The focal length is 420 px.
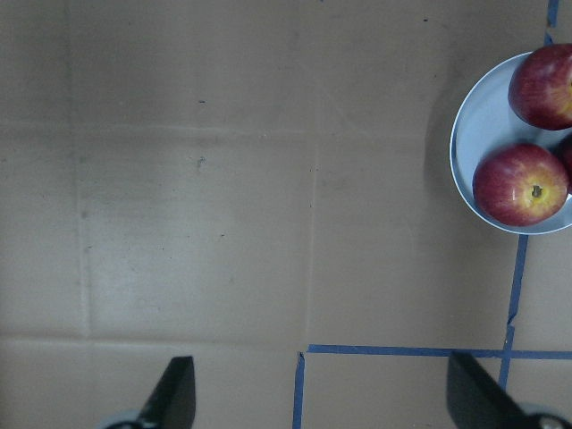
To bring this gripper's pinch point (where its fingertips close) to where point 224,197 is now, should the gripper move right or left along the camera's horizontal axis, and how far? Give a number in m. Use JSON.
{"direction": "left", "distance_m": 0.079}

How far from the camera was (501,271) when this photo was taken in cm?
46.6

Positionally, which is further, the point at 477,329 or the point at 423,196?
the point at 477,329

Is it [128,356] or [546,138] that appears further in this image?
[128,356]

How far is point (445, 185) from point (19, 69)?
1.511 feet

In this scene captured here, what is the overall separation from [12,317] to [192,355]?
0.206 metres

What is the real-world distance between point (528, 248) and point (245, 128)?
0.339 meters

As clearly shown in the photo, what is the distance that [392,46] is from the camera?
16.60 inches

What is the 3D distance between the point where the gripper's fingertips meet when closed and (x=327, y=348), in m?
0.333

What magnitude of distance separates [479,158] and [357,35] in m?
0.180

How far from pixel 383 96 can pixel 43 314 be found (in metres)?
0.443

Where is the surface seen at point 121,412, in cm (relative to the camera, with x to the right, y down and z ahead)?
(-19.3, 23.0, 48.5)

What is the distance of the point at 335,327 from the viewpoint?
0.474 m

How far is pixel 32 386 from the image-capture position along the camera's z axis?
18.90 inches

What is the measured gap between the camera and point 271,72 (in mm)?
425

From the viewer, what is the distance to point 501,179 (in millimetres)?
385

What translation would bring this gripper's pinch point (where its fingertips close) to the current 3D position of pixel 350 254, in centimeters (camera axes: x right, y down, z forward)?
(5.8, -1.5, 29.9)

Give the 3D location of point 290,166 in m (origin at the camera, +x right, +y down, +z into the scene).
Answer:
(0.004, -0.053, 0.441)

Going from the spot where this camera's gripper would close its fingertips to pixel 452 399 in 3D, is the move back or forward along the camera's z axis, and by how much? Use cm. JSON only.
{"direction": "back", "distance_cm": 2.0}

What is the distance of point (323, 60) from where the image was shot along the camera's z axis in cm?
42.3

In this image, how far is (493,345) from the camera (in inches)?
18.99

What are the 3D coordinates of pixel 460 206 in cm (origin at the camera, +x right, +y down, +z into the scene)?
(18.9, -1.1, 45.2)

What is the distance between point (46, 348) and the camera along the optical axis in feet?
1.551

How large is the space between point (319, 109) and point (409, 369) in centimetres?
31.5

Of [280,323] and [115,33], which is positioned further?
[280,323]
